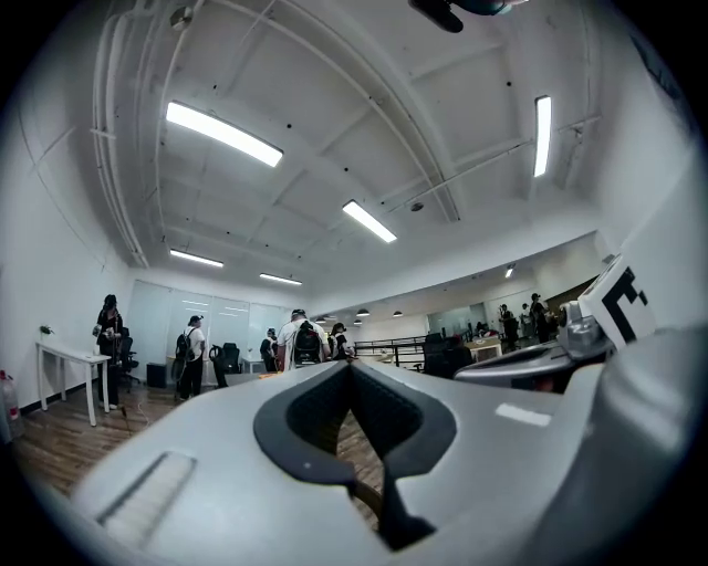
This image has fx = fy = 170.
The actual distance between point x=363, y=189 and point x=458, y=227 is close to 7.6 feet.
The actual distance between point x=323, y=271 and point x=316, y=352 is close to 15.5 feet.
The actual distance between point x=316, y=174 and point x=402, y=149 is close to 4.7 feet.
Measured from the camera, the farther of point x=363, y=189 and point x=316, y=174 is point x=363, y=189.
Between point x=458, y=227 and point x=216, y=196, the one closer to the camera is point x=216, y=196.
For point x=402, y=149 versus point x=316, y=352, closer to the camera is point x=316, y=352.
